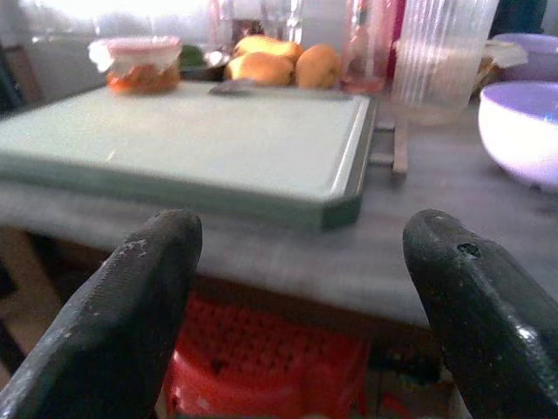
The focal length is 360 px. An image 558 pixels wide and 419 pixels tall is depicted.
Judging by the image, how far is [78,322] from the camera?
56mm

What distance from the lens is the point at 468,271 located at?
0.225 ft

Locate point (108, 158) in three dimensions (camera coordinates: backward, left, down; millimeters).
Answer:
(-287, 139, -40)

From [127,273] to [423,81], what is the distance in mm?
422

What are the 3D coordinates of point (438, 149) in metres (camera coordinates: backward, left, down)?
(-0.354, -0.158, -0.059)

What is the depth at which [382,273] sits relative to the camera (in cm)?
20.5

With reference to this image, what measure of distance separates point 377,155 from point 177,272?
26.0 centimetres

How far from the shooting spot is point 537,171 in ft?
0.87

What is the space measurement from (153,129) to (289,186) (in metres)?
0.17

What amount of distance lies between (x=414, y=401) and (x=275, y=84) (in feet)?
2.66

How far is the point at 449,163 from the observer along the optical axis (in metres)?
0.33

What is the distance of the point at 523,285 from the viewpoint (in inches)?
2.48

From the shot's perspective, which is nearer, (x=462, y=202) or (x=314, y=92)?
(x=462, y=202)

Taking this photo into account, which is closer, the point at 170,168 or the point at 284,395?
the point at 170,168

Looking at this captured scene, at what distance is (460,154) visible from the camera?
343 mm

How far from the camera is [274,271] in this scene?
0.21 metres

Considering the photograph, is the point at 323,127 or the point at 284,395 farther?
the point at 284,395
